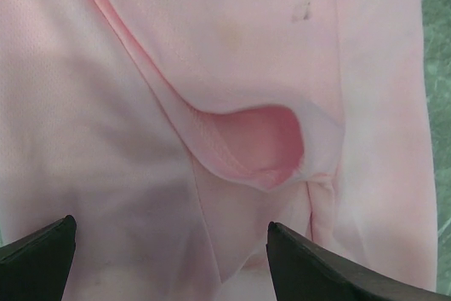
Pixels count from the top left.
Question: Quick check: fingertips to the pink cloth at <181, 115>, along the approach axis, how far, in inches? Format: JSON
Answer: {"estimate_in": 2.0}

